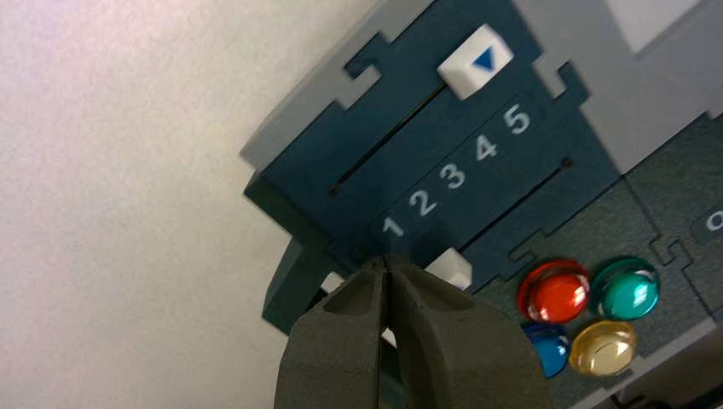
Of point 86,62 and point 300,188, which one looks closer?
point 300,188

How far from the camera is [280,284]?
0.151 m

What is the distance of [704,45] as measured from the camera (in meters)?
0.130

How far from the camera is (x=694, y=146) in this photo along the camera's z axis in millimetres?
144

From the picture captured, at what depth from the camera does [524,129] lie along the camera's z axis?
134 mm

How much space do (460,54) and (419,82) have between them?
16 millimetres

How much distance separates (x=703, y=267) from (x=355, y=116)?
0.575ft

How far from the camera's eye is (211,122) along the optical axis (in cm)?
20.6

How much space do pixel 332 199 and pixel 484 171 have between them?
0.190 ft

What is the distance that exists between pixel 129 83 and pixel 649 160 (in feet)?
0.809

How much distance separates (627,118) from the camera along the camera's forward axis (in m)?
0.137

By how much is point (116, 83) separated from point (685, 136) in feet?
0.864

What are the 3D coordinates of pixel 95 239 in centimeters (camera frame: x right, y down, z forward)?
(-16.4, 1.9, 22.6)

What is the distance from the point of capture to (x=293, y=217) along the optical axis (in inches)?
5.46

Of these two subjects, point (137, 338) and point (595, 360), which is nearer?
point (595, 360)

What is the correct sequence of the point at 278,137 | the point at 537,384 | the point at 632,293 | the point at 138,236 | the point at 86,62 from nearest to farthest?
1. the point at 537,384
2. the point at 278,137
3. the point at 632,293
4. the point at 86,62
5. the point at 138,236

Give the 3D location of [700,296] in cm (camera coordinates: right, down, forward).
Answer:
(16.2, 4.2, 17.5)

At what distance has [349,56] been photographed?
0.390 feet

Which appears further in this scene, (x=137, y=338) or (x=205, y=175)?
(x=137, y=338)

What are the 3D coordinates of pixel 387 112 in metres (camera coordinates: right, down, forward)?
(0.009, -0.033, 0.127)

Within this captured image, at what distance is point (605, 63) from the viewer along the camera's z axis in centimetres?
12.8

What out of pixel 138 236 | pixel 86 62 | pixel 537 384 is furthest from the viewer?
pixel 138 236

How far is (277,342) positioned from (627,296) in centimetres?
21.9
